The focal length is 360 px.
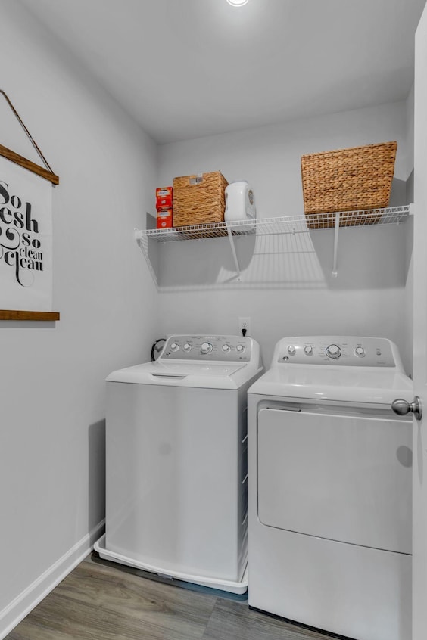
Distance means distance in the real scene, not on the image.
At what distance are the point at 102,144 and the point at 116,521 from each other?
191 cm

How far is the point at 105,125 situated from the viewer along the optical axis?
195 centimetres

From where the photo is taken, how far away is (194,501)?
5.11 feet

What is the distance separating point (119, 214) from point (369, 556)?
6.48 ft

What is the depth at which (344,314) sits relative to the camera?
2.14 meters

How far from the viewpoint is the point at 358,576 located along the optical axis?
1293 millimetres

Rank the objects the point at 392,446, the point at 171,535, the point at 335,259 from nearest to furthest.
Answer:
the point at 392,446 < the point at 171,535 < the point at 335,259

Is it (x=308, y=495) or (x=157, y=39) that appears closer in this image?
(x=308, y=495)

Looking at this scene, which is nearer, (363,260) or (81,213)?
(81,213)

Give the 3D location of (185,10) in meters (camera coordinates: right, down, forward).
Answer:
(-0.11, -1.24, 1.46)

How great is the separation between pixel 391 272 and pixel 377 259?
111 mm

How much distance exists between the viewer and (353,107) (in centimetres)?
210

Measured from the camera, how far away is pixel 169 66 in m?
1.78

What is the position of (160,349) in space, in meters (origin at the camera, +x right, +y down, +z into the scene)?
(-0.36, 0.20, 2.45)

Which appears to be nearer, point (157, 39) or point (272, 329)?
point (157, 39)

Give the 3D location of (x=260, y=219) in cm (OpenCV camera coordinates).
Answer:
(28, -61, 218)

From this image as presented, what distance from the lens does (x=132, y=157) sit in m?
2.22

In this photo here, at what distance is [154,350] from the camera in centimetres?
241

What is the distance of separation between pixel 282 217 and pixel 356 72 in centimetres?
77

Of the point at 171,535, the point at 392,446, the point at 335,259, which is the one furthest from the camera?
the point at 335,259

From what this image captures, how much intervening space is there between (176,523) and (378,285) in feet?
5.37

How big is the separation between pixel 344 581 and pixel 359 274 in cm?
150

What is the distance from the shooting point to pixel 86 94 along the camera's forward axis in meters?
1.80
